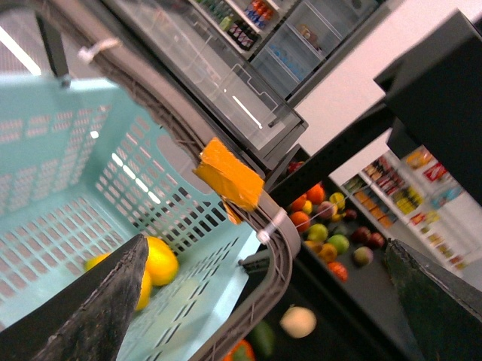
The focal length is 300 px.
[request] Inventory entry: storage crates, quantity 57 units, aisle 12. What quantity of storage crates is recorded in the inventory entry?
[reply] 57 units
[request] what in-plane offset gets the end effector aligned with the lemon seen at (159, 260) in the wrist cam view
[inches] Digits only. Count left and up as positive.
[reply] [4.9, -9.4]
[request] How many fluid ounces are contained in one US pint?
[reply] One US pint contains 16 US fluid ounces.
[request] How far ahead of the fingertips, in the direction they point, is the teal basket seen at (68, 150), in inches? Digits only.
[reply] 11.1
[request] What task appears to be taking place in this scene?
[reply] Handling fruit with a basket
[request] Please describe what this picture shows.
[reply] The picture shows a tilted view of a light teal basket with a brown rim and an orange tag, holding some yellow fruit, with a display of colourful fruit and other shelves in the background.
[request] Align with the teal basket seen at (68, 150): left or right?
[reply] left
